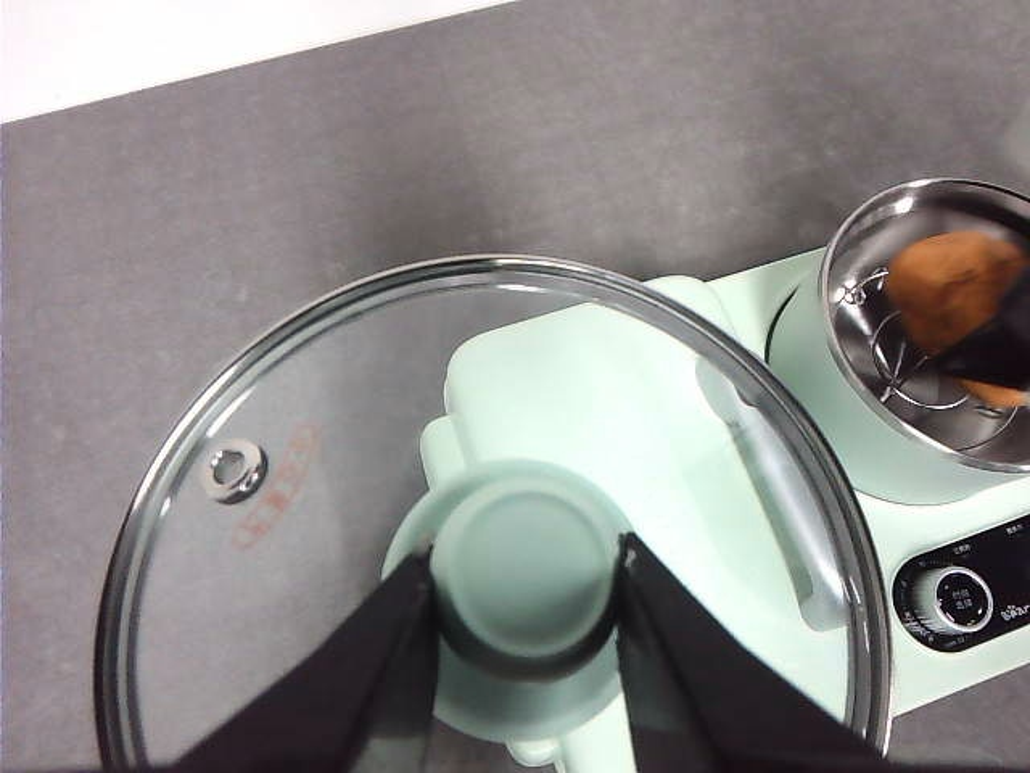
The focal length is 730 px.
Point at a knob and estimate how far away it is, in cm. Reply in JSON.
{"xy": [953, 599], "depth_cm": 37.2}
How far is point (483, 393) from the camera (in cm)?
38.4
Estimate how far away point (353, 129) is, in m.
0.562
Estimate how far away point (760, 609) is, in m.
0.353
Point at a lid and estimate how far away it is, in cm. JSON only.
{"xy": [506, 411], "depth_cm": 38.1}
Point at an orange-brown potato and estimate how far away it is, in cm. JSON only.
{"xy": [950, 281], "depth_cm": 38.0}
